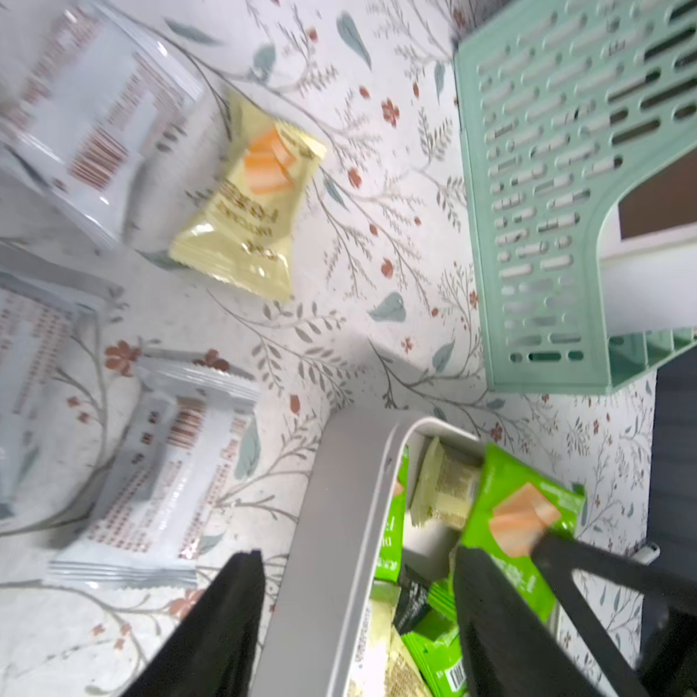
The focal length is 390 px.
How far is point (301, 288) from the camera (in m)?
0.21
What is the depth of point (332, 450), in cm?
20.5
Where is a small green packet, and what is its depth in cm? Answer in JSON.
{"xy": [433, 640], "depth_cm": 21.3}
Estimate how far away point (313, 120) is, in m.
0.23
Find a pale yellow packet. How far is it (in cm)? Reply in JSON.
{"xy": [236, 240], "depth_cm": 17.2}
